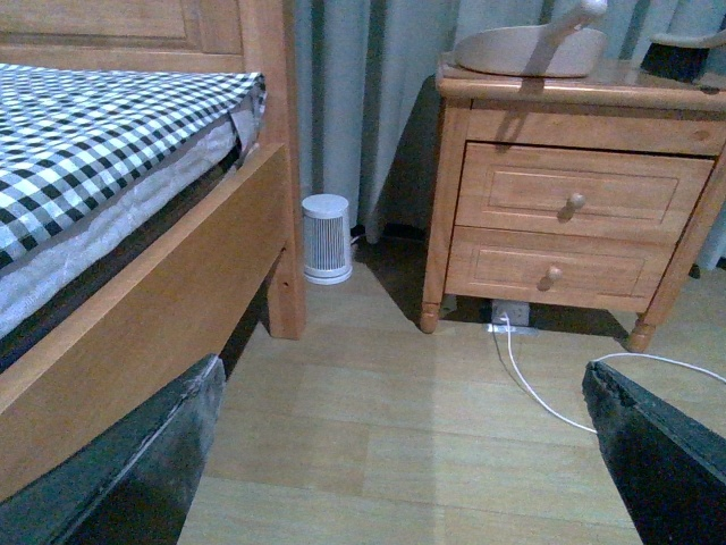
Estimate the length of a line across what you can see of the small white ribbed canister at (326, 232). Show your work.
Actual size ≈ 20.3 cm
Edges: (325, 194), (328, 284)
Size in pixels = sqrt((328 - 325)^2 + (284 - 194)^2) = 90 px
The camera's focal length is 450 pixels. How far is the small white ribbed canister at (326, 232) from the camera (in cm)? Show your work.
Distance from the camera = focal length * actual size / size in pixels = 450 * 20.3 / 90 = 101.5 cm
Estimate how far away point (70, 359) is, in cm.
27.5
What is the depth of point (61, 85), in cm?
53.3
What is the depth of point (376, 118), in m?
0.998
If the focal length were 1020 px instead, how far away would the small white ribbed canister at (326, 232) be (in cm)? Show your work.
Distance from the camera = focal length * actual size / size in pixels = 1020 * 20.3 / 90 = 230.1 cm
